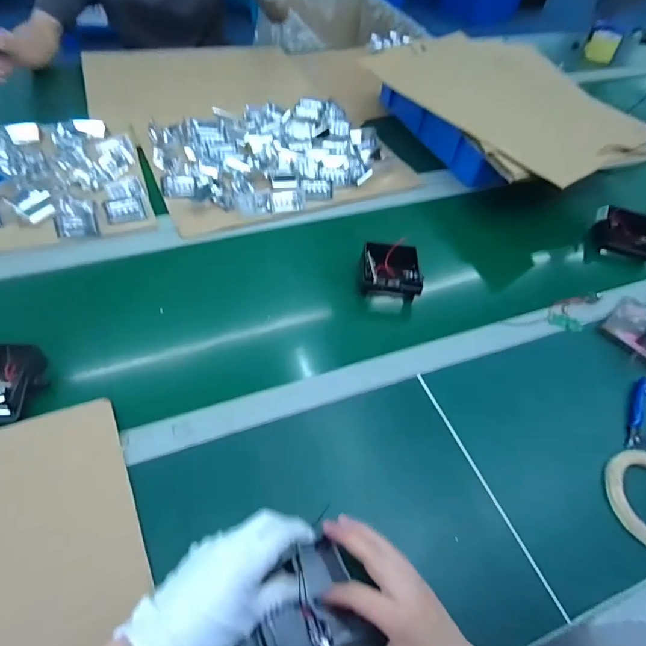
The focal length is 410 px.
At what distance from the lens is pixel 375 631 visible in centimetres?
33.7

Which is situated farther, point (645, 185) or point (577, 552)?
point (645, 185)

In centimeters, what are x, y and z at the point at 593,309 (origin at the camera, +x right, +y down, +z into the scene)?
(41.8, -1.9, 66.7)

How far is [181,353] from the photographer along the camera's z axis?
1.01 meters

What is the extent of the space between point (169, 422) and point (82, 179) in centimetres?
52.8

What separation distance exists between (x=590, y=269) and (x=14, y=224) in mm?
1031

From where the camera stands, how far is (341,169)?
827 millimetres

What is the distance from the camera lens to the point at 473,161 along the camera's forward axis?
80.8cm

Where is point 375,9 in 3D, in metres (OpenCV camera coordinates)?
(0.197, -1.209, 1.667)

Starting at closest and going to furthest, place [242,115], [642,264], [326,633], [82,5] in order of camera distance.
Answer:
[326,633]
[642,264]
[242,115]
[82,5]

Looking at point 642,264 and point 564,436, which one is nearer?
point 564,436

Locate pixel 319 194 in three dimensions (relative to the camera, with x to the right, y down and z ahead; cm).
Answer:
(-0.9, -23.3, 76.6)

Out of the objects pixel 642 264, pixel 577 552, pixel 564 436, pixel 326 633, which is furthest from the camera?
pixel 642 264

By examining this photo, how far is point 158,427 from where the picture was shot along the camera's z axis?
0.47 m

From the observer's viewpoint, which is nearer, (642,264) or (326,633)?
(326,633)

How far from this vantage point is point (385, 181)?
2.668 feet

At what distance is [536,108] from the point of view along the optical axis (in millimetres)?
889

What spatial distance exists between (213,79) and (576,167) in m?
0.77

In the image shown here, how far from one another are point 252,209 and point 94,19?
80.5 cm

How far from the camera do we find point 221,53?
0.99 metres

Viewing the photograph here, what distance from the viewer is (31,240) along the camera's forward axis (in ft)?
2.08

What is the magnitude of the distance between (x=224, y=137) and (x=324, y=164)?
21.5cm

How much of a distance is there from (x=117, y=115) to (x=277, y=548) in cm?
86.9
